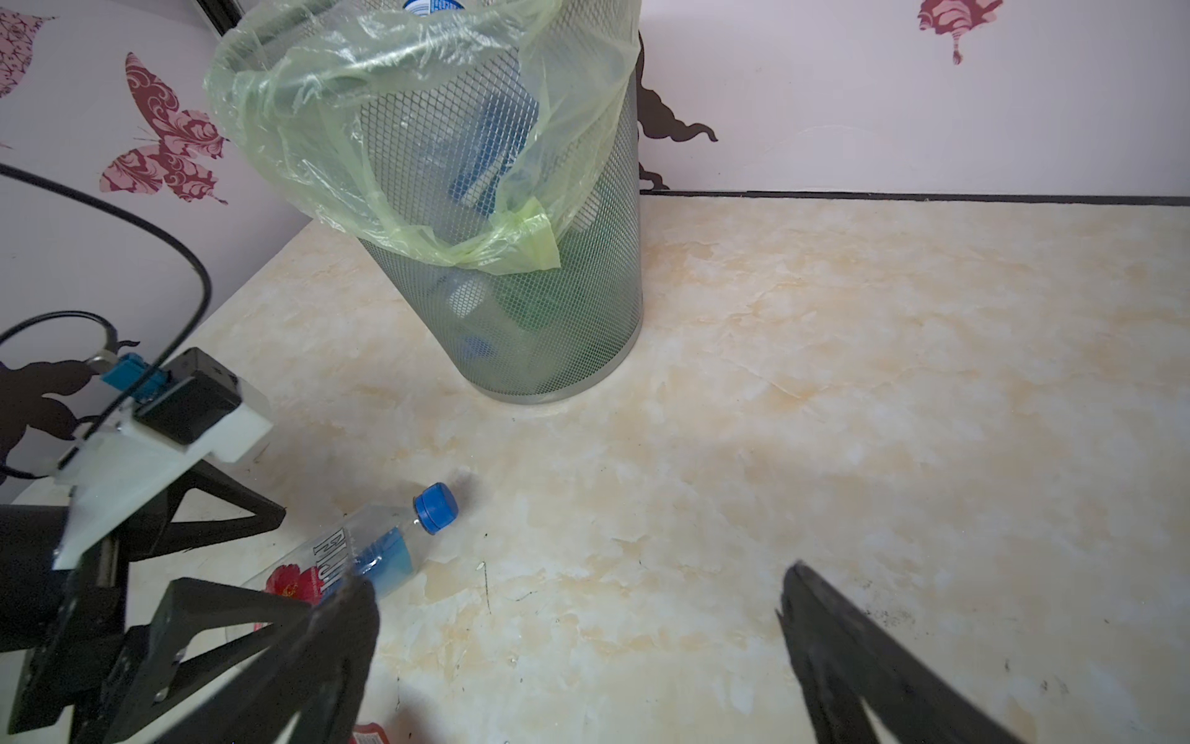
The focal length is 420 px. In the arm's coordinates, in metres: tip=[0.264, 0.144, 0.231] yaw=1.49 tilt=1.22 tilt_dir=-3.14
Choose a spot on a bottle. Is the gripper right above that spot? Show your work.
Bottle: at (378, 546)
Going straight down, the gripper lands at: (650, 696)
Error right in the image ≈ -0.179 m
Error up in the image ≈ 0.080 m
Image right, in the arm's axes = (cos(yaw), sin(yaw)) = (cos(1.49), sin(1.49)) = (0.081, 0.997)
Image up, in the arm's axes = (-sin(yaw), cos(yaw)) = (-0.997, 0.081)
Move = error right × image right + error up × image up = -0.179 × (0.081, 0.997) + 0.080 × (-0.997, 0.081) = (-0.094, -0.172) m
New position = tip + move = (0.264, 0.144) + (-0.094, -0.172) = (0.170, -0.028) m
Length of the move = √((-0.094)² + (-0.172)²) = 0.196 m
Lined up (within 0.02 m)? 0.196 ≥ 0.02, so no
